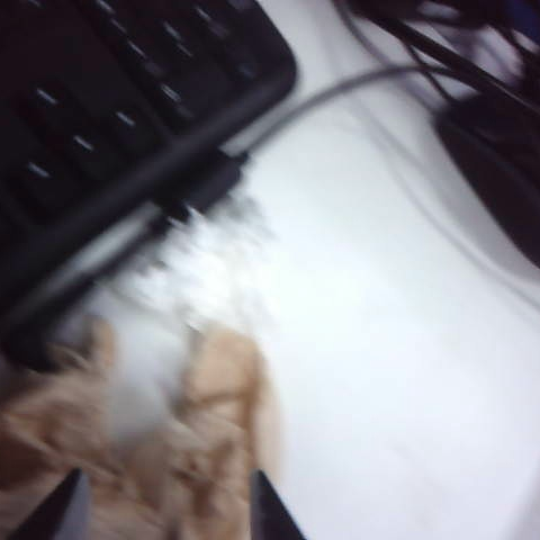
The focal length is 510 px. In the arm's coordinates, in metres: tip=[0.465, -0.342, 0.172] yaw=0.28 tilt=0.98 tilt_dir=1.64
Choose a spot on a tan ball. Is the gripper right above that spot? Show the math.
Tan ball: pixel (187, 440)
Spot straight below the gripper: (121, 488)
Offset right in the picture ≈ 0.020 m
Offset up in the picture ≈ 0.014 m
Picture right, in the arm's axes = (cos(yaw), sin(yaw)) = (cos(0.28), sin(0.28)) = (0.961, 0.276)
Picture up, in the arm's axes = (-sin(yaw), cos(yaw)) = (-0.276, 0.961)
Move = offset right × picture right + offset up × picture up = 0.020 × (0.961, 0.276) + 0.014 × (-0.276, 0.961) = (0.015, 0.019) m
Goal = tip + move = (0.465, -0.342) + (0.015, 0.019) = (0.480, -0.323) m
Length of the move = √(0.015² + 0.019²) = 0.024 m
Lined up (within 0.02 m)? 0.024 ≥ 0.02, so no
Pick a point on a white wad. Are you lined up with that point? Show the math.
White wad: pixel (203, 259)
Spot straight below the gripper: (121, 488)
Offset right in the picture ≈ 0.019 m
Offset up in the picture ≈ 0.070 m
Picture right, in the arm's axes = (cos(yaw), sin(yaw)) = (cos(0.28), sin(0.28)) = (0.961, 0.276)
Picture up, in the arm's axes = (-sin(yaw), cos(yaw)) = (-0.276, 0.961)
Move = offset right × picture right + offset up × picture up = 0.019 × (0.961, 0.276) + 0.070 × (-0.276, 0.961) = (-0.001, 0.073) m
Goal = tip + move = (0.465, -0.342) + (-0.001, 0.073) = (0.464, -0.269) m
Length of the move = √((-0.001)² + 0.073²) = 0.073 m
Lined up (within 0.02 m)? 0.073 ≥ 0.02, so no
